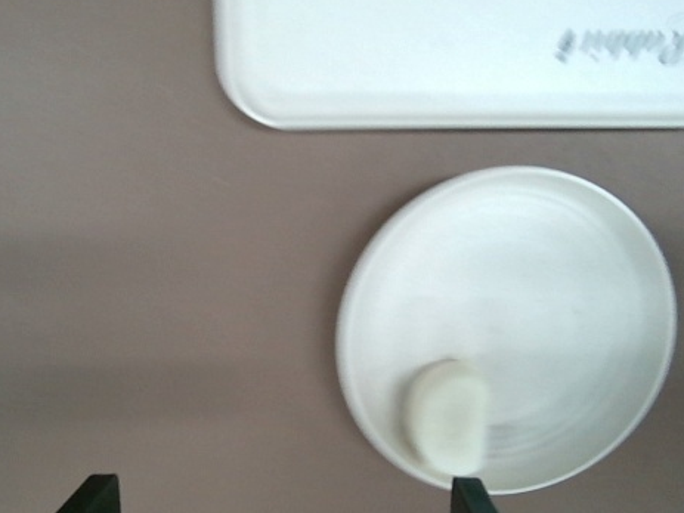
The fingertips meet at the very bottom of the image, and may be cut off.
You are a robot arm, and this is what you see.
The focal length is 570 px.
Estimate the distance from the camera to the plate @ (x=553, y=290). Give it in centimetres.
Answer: It's roughly 34.5 cm from the lens.
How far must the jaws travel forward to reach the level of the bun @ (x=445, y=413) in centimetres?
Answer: The bun @ (x=445, y=413) is 15.6 cm ahead.
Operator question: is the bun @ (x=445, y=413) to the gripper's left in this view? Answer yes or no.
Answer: no
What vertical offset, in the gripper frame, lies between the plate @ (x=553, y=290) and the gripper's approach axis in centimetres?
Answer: 4.9 cm up relative to the gripper axis.
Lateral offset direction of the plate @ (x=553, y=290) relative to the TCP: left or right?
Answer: I'm going with right.
